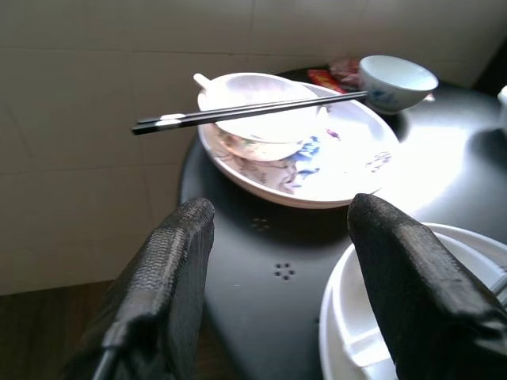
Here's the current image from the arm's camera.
width of the blue-rimmed bowl at [396, 79]: 9.8 centimetres.
distance from the blue-rimmed bowl at [396, 79] to the red wrapper at [324, 78]: 10.4 centimetres.
estimated 3D distance, the small white bowl at [269, 129] to the patterned plate at [333, 162]: 8.4 centimetres.
depth reading for the blue-rimmed bowl at [396, 79]: 43.3 centimetres.
sensor-to-patterned plate at [333, 162] distance: 34.9 centimetres.
the dark round table at [261, 262] depth value: 25.8 centimetres.
